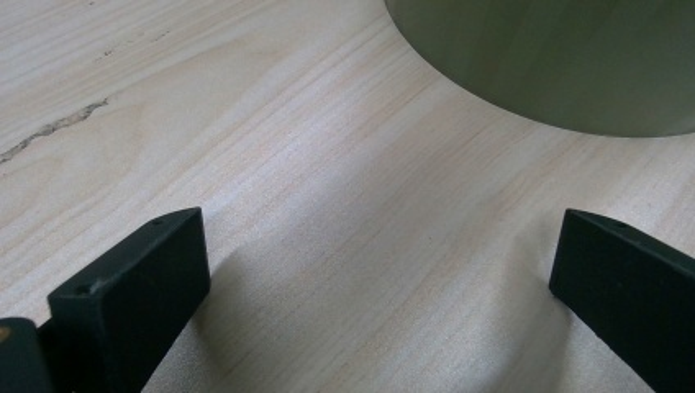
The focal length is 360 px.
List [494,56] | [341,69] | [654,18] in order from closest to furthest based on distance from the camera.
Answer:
[654,18] → [494,56] → [341,69]

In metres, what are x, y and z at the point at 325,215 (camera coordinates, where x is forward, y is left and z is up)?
(0.107, 0.007, -0.006)

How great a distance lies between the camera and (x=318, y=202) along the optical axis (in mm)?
109

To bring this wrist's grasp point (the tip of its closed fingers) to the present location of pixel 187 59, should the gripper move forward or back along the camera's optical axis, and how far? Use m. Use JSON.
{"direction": "forward", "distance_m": 0.023}

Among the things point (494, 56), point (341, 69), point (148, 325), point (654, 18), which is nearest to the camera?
point (148, 325)

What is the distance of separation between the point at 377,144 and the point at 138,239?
7.6cm

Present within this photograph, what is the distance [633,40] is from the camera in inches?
3.47

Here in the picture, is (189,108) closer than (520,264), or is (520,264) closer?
(520,264)

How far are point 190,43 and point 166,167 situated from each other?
0.058 meters

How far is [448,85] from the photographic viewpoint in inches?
5.12

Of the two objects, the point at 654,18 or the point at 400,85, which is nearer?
the point at 654,18

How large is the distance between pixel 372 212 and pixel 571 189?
6.3 cm

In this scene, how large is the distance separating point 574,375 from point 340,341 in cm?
5.9

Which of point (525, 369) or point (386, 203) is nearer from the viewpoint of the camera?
point (525, 369)

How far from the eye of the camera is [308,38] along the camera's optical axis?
14.1 cm

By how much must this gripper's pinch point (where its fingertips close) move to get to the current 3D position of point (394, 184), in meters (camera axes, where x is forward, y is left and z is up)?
(-0.002, -0.005, 0.011)

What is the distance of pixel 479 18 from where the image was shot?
0.344 feet

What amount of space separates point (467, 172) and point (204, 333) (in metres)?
0.090

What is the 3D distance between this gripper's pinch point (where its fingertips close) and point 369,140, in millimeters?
27

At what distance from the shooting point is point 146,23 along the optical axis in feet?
0.478

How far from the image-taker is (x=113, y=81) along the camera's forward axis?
5.17 inches

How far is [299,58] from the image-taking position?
136 mm

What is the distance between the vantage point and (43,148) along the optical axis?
11.8 centimetres

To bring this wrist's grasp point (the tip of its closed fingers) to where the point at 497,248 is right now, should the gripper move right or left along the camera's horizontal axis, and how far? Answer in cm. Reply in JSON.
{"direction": "right", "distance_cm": 3.3}

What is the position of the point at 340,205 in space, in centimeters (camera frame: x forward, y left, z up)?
(10.8, 0.2, -0.3)

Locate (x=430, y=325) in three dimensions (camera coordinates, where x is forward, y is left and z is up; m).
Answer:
(0.093, -0.022, -0.033)
